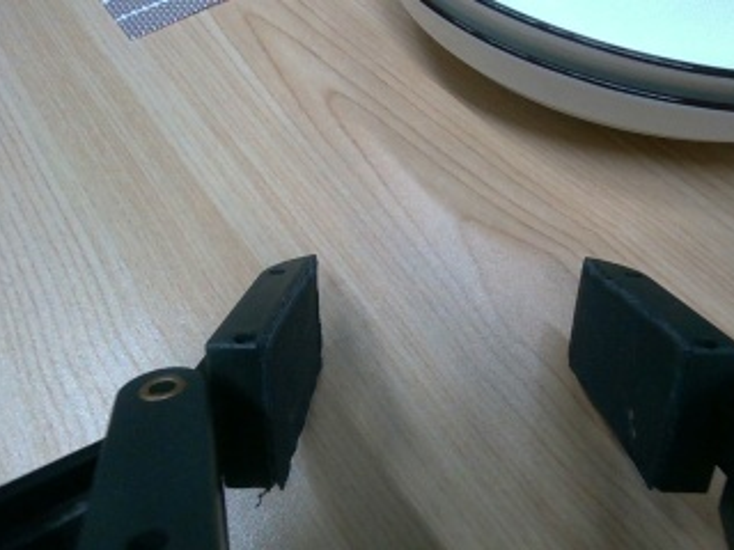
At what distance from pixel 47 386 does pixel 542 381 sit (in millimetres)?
104

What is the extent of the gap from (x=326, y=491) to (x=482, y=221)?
72 millimetres

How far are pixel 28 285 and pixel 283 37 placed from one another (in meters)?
0.105

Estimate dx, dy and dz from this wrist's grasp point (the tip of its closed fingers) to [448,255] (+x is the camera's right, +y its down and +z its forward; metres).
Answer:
(0.004, -0.011, 0.007)

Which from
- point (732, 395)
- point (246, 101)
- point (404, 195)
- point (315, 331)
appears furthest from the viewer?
point (246, 101)

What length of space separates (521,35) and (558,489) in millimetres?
92

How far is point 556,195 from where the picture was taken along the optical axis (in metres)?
0.126

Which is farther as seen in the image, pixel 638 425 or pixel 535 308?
pixel 535 308

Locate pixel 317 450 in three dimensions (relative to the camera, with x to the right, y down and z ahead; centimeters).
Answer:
(-0.9, 3.4, 9.9)

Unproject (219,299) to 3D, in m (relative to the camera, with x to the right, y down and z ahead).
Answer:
(-0.034, 0.006, 0.117)

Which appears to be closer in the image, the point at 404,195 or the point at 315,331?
the point at 315,331

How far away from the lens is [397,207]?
0.417 feet

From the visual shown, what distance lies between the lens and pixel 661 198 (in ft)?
0.406

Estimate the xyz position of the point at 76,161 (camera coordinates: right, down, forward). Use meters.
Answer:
(-0.079, -0.031, 0.141)

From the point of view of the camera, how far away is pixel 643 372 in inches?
2.76

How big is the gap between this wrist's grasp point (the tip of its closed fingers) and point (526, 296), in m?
0.021

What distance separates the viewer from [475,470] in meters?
0.095

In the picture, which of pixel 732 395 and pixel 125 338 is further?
pixel 125 338

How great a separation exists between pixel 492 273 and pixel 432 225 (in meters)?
0.019

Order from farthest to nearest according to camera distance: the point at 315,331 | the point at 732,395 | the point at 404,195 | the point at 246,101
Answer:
the point at 246,101 → the point at 404,195 → the point at 315,331 → the point at 732,395

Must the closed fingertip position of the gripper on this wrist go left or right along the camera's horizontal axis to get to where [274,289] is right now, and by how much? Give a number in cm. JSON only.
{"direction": "left", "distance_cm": 3.1}

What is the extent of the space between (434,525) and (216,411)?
48 millimetres

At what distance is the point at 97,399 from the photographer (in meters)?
0.107

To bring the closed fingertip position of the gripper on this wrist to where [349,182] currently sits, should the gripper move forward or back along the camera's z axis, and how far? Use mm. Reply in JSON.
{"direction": "forward", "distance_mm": 21}

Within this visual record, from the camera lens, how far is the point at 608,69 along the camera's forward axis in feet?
0.319

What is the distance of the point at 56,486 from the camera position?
0.207ft

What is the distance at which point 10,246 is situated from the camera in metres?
0.128
